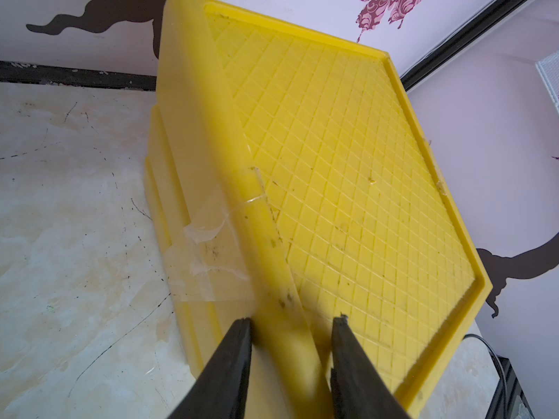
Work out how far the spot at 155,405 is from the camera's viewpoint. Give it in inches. Looks like 9.2in.
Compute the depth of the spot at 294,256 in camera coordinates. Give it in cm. About 10.8cm from the camera.
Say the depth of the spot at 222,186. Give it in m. About 0.087m from the camera.
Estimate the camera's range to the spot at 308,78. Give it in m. Its depth is about 0.152m.
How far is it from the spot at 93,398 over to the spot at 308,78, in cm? approx 30.3cm
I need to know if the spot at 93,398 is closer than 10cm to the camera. no
